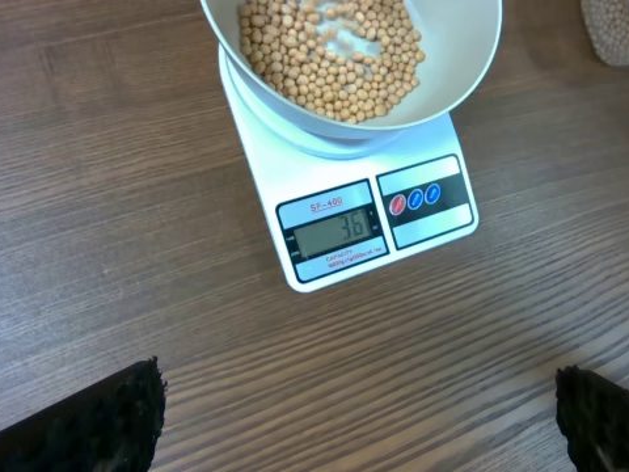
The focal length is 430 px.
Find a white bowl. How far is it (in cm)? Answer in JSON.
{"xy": [457, 24], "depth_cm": 27.1}
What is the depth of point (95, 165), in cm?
26.9
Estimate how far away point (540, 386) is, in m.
0.34
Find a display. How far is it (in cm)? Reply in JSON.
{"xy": [333, 234], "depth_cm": 28.9}
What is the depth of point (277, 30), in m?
0.26
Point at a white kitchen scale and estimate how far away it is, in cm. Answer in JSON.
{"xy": [367, 201], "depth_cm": 29.6}
